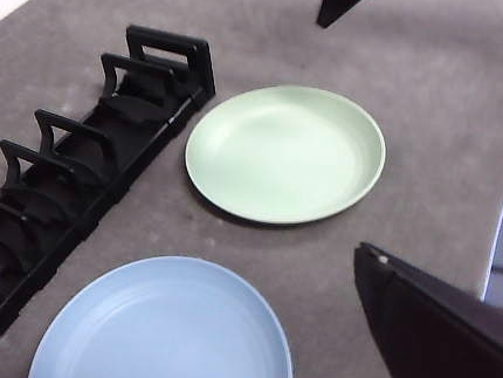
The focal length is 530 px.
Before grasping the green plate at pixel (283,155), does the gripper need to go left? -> nope
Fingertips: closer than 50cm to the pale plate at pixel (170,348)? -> yep
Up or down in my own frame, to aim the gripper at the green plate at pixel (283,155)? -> down
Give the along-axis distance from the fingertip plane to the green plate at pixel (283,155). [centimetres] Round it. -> approximately 42cm
